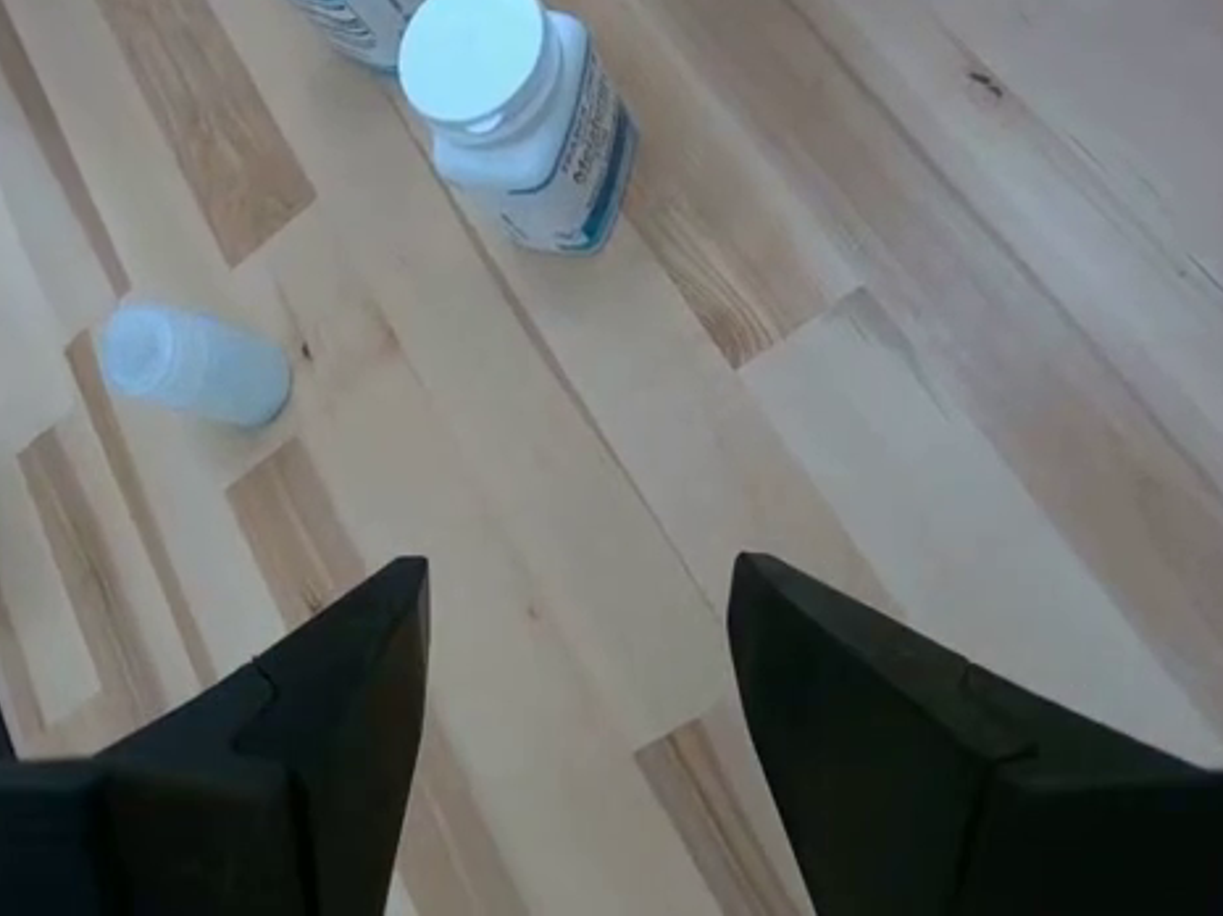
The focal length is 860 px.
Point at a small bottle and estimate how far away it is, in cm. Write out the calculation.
Position in the image: (185, 361)
Edge pixels: (101, 336), (288, 389)
Size in pixels = √((288 - 101)² + (389 - 336)²) = 194 px
Real size ≈ 6.5 cm
Depth = focal length × real size / size in pixels = 860 × 6.5 / 194 = 28.8 cm
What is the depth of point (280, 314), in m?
0.325
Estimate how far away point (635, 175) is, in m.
0.278
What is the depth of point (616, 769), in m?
0.258
